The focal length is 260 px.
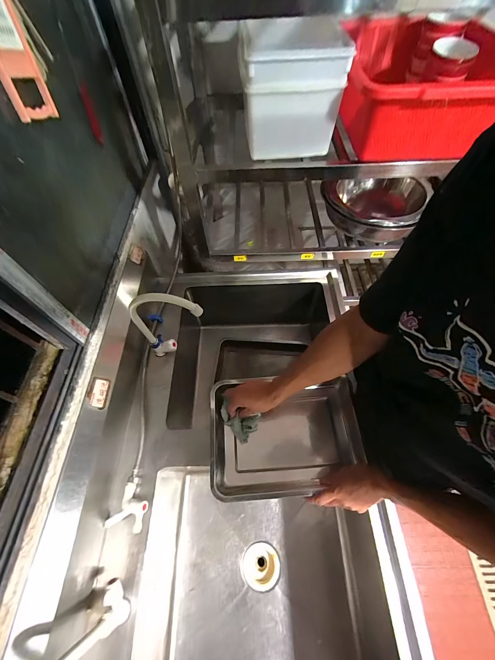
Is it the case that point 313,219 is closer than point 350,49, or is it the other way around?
point 350,49

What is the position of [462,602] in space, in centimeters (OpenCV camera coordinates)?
(87.3, 110.9, 106.4)

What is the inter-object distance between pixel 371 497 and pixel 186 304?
1.792 ft

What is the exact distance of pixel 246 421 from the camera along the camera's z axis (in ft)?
2.109

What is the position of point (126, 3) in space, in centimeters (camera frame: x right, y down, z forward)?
(-27.7, -74.5, 59.7)

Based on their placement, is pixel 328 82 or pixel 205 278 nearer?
pixel 328 82

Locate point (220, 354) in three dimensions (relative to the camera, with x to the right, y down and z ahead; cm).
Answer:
(-11.2, 10.0, 107.0)

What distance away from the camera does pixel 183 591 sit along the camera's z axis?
0.751 metres

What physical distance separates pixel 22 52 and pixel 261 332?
0.976 m

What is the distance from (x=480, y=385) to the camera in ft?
0.832

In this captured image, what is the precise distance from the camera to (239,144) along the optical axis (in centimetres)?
103.3

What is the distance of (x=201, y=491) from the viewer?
0.872 m

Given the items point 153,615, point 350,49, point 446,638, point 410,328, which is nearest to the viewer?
point 410,328

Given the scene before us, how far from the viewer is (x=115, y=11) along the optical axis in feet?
2.109

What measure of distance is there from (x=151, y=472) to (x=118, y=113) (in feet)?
3.523

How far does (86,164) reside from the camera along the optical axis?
28.85 inches

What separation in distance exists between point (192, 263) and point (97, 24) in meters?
0.849

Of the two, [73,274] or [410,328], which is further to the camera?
[73,274]

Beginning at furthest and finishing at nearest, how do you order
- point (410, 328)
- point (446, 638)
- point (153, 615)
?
point (446, 638) → point (153, 615) → point (410, 328)

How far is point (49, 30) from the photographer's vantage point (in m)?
0.556

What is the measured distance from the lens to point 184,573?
778mm

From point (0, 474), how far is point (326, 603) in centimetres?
89.8

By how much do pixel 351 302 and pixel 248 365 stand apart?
555 millimetres
